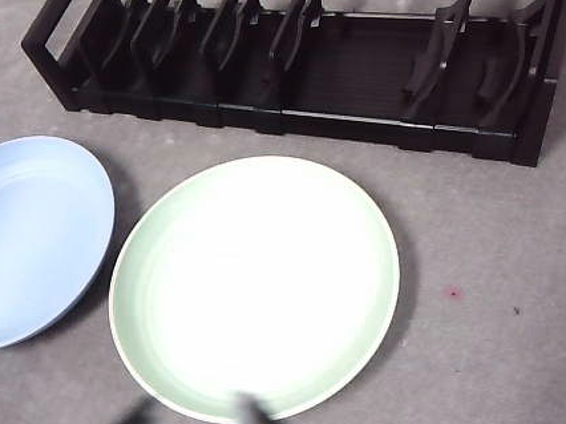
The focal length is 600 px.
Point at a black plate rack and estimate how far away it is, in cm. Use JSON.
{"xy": [448, 79], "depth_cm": 44.3}
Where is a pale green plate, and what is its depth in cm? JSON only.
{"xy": [255, 287], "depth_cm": 42.7}
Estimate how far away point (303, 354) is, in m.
0.395
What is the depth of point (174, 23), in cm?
52.8
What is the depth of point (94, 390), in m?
0.431
